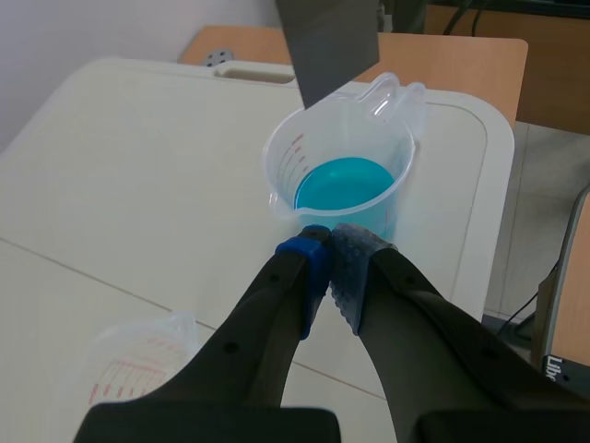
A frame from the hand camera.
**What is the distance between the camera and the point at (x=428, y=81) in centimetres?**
64.9

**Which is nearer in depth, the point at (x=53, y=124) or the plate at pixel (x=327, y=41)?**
plate at pixel (x=327, y=41)

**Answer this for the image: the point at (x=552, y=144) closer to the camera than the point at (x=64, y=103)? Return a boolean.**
false

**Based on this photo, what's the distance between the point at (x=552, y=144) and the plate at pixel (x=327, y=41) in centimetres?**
147.3

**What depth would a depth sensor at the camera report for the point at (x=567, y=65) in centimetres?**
80.4

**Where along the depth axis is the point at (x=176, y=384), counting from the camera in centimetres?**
6.1

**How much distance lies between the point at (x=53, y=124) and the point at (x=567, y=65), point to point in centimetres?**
100.5

